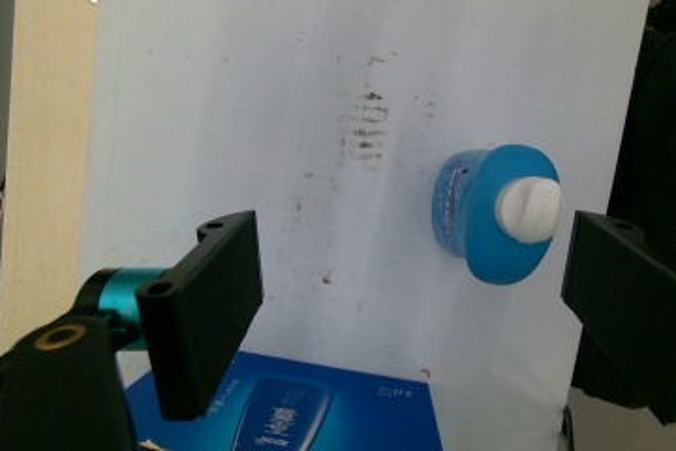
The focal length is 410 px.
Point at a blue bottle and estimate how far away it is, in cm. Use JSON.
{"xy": [498, 196], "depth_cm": 21.3}
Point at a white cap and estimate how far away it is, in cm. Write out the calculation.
Pixel: (530, 196)
Endpoints: (528, 177), (528, 243)
Size in the image = 243 - 177 = 66 px
True size ≈ 3.3 cm
Distance from the camera = focal length * true size / size in the image = 410 * 3.3 / 66 = 20.5 cm
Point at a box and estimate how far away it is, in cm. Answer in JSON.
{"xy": [290, 406], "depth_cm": 32.2}
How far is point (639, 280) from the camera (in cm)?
7.9
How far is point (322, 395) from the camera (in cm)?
34.8
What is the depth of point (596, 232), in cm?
9.4
